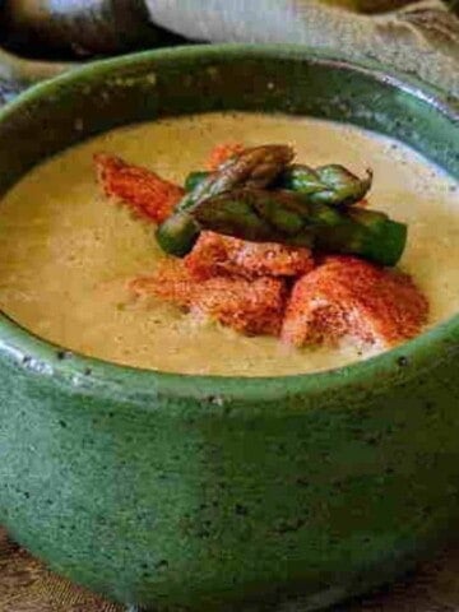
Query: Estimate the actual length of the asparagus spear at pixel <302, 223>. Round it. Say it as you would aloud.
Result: five centimetres
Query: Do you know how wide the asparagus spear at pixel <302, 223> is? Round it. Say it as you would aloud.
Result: one centimetre
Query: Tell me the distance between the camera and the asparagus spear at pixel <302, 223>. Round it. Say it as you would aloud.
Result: fifty-three centimetres
